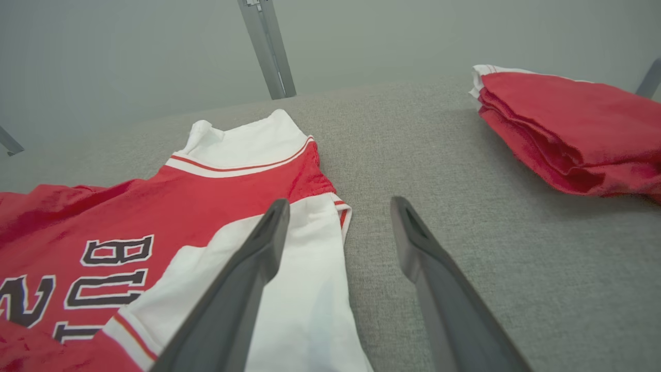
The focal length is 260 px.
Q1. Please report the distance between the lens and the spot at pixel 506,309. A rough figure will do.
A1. About 13cm.

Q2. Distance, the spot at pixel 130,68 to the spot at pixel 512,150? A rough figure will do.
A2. About 86cm.

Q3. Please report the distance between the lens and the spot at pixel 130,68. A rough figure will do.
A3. About 66cm.

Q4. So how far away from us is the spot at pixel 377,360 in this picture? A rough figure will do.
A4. About 13cm.

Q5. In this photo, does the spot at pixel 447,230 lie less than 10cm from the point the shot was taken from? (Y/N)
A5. N.

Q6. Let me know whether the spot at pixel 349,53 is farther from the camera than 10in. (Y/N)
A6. Y.

